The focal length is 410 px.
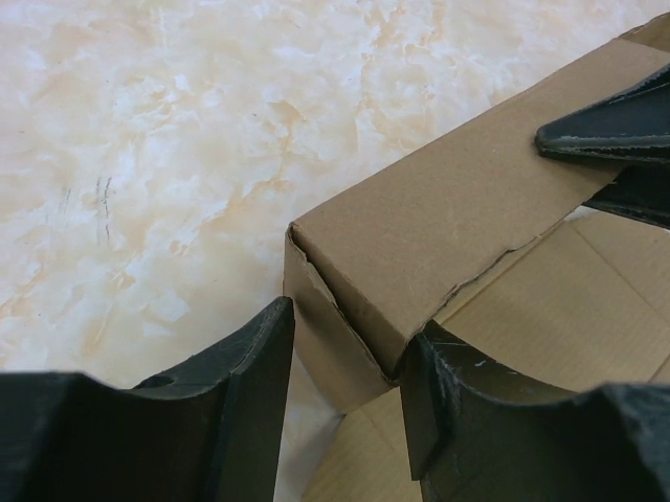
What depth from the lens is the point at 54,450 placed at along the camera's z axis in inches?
1.30

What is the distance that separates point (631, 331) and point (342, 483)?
0.18 m

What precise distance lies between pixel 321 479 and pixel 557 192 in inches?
5.67

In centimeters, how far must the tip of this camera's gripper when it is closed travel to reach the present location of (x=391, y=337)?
4.7

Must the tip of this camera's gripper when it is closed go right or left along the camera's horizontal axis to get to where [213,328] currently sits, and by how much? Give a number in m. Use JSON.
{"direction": "left", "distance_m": 0.060}

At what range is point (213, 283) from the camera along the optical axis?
0.20 m

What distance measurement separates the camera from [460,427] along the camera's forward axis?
6.3 centimetres

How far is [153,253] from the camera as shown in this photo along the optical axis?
0.658 feet

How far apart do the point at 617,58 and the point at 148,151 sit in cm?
22.8

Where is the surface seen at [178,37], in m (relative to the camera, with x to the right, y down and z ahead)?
(-0.105, -0.139, 0.262)

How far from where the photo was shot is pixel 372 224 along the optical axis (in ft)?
0.39

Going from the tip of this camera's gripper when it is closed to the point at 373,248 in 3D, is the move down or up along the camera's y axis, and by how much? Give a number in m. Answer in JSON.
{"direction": "up", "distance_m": 0.020}

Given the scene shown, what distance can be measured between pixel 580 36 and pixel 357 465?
1.211 ft

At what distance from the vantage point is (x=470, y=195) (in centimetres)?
12.4

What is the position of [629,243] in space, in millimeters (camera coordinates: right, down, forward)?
(180, -5, 252)

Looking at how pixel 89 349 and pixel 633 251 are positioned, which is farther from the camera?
pixel 633 251

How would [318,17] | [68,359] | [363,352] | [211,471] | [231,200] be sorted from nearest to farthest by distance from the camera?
[211,471]
[363,352]
[68,359]
[231,200]
[318,17]

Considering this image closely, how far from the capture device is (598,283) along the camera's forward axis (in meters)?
0.23

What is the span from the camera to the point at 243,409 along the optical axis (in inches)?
2.99

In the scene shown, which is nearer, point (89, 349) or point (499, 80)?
point (89, 349)

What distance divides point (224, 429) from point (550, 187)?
11.5cm

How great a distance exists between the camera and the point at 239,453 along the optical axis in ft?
0.24

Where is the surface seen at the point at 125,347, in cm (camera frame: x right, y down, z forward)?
(-9.6, 4.3, 18.1)

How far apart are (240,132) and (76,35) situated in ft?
0.40

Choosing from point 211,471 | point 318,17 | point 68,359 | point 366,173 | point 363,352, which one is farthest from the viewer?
point 318,17

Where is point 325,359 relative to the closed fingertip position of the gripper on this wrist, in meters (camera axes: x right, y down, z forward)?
(-0.007, 0.020, 0.001)

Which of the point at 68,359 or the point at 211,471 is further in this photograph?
the point at 68,359
